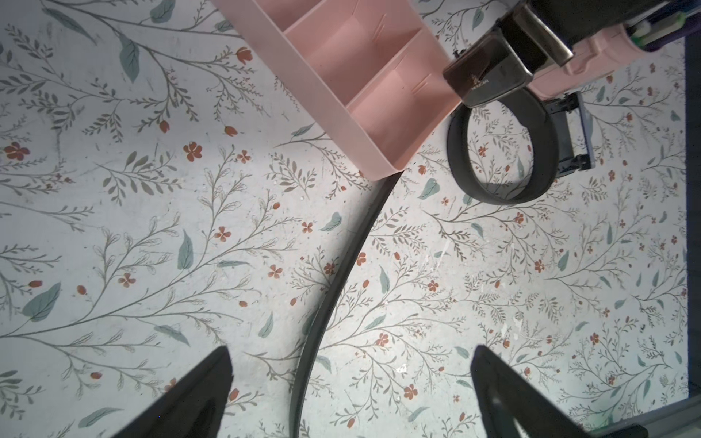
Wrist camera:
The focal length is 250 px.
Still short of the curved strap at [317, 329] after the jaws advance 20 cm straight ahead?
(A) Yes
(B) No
(B) No
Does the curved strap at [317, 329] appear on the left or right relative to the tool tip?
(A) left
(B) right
(A) left
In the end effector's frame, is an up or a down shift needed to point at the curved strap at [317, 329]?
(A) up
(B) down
(B) down
